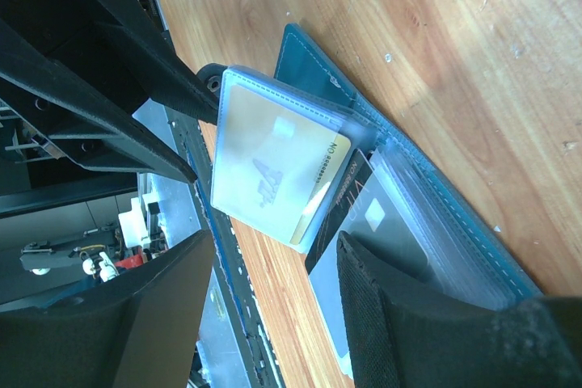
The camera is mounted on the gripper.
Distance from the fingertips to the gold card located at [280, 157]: 3.6 centimetres.
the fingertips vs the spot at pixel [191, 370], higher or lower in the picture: Higher.
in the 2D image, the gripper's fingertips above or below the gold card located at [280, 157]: Below.
